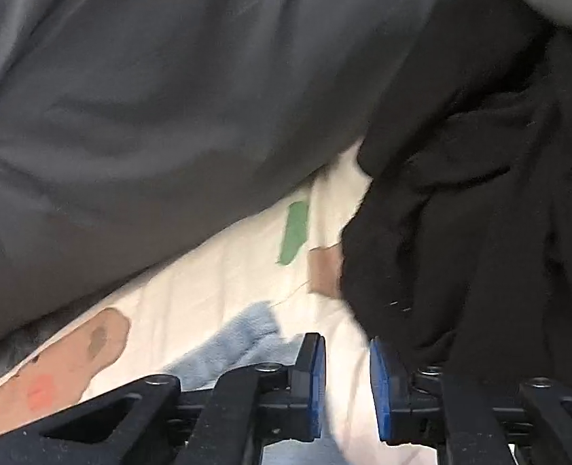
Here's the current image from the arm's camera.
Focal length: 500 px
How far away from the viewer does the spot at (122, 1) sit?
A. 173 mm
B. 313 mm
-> B
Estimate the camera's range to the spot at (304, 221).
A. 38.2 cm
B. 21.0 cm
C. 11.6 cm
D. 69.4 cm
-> A
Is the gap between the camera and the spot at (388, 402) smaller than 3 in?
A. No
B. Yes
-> A
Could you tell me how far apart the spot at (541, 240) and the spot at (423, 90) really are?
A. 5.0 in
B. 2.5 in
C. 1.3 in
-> A
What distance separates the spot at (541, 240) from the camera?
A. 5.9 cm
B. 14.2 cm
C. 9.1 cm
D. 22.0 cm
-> D
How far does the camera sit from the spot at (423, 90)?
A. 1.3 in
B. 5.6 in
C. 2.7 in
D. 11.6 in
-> D
